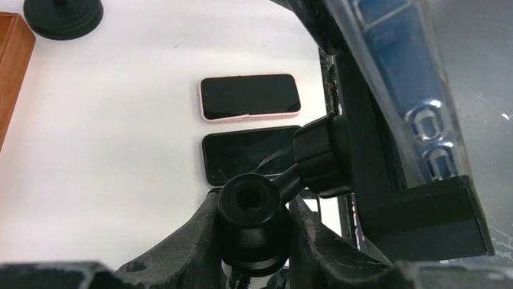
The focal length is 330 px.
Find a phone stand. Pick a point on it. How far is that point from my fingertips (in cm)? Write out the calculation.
Where the fingertips would meet: at (256, 202), depth ≈ 14.9 cm
Phone stand: at (63, 5), depth ≈ 50.7 cm
Forward = object depth - fingertip depth = 50.7 - 14.9 = 35.8 cm
Right of the fingertips ≈ -30.4 cm
Down from the fingertips ≈ -25.8 cm
Total distance = √(forward² + right² + down²) = √(35.8² + (-30.4)² + (-25.8)²) = 53.6 cm
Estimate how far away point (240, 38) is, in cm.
54.8
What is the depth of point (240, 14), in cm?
56.9
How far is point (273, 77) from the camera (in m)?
0.516
